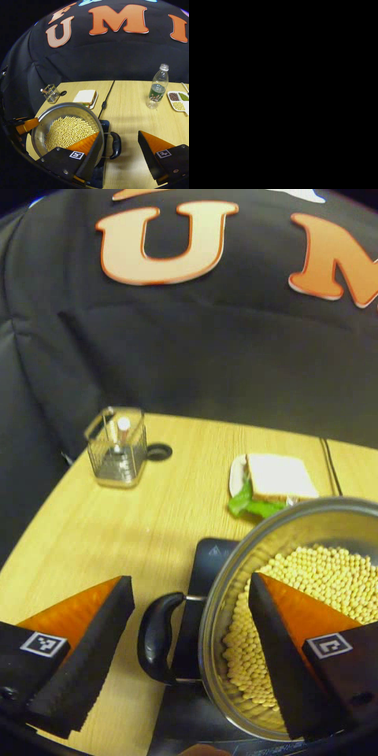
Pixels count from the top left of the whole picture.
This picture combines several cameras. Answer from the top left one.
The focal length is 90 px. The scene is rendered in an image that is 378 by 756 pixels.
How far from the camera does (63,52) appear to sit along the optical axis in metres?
0.624

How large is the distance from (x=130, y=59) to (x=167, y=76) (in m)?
0.364

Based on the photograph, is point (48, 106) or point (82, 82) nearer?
point (48, 106)

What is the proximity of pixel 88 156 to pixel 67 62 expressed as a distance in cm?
76.6

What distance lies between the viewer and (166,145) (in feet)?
0.189

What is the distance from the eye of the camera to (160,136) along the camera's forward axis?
0.693 ft

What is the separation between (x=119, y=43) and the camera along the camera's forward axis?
459 mm

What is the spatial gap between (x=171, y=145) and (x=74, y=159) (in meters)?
0.110

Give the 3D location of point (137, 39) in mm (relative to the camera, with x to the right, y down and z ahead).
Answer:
(235, -412, 393)

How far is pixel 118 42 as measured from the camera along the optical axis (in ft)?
1.484

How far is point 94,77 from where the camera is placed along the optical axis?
0.711 metres

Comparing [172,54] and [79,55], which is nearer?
[172,54]

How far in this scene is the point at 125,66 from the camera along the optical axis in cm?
55.9

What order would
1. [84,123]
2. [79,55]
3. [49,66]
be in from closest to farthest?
[84,123] → [79,55] → [49,66]

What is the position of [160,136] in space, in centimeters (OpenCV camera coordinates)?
(23.2, 17.6, 21.0)

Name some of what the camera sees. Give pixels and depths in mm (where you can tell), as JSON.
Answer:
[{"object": "wooden table", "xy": [134, 118], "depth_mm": 320}, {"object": "water bottle", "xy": [157, 88]}, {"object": "pot", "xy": [66, 111], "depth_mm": 309}, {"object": "cooktop", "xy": [104, 123], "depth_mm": 334}, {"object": "wire holder", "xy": [51, 93]}, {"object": "plate", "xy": [96, 99], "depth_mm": 470}]

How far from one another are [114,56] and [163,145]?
1.979ft

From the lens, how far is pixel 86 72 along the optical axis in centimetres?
69.4
